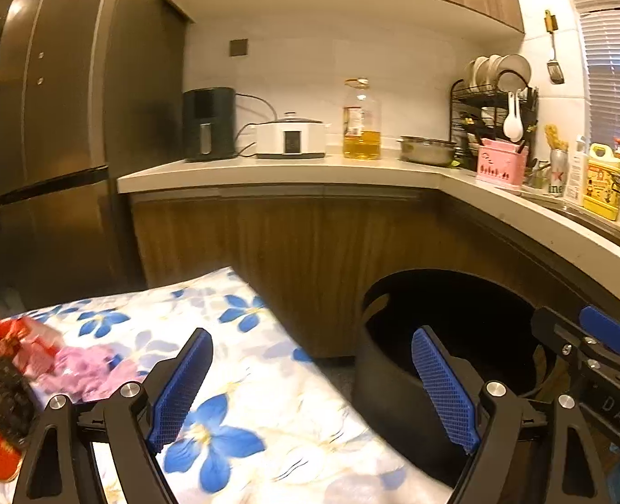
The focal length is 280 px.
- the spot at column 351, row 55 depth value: 43.1 inches
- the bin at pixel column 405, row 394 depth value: 7.4 inches
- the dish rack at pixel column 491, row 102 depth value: 34.4 inches
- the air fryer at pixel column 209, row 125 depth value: 37.6 inches
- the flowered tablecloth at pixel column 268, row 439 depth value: 8.0 inches
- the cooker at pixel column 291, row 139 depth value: 37.0 inches
